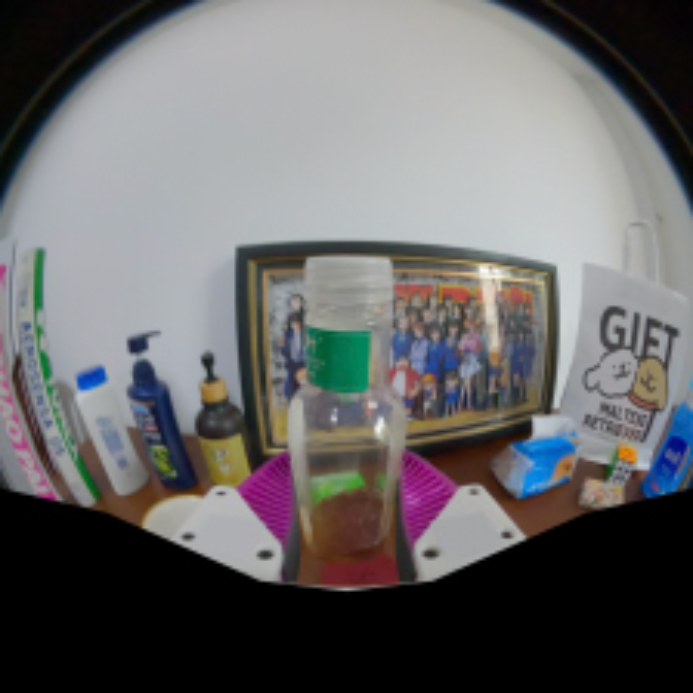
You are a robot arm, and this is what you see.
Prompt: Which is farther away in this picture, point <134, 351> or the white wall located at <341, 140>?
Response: The white wall located at <341, 140>.

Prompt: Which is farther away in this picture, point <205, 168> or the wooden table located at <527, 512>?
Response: Point <205, 168>.

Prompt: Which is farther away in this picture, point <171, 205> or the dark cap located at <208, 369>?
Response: Point <171, 205>.

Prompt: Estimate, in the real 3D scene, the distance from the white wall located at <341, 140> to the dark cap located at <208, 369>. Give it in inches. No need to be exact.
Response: Approximately 17 in.

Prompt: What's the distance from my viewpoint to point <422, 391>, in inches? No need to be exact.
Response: Close to 16 in.

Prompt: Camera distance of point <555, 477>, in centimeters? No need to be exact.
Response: It's about 28 cm away.

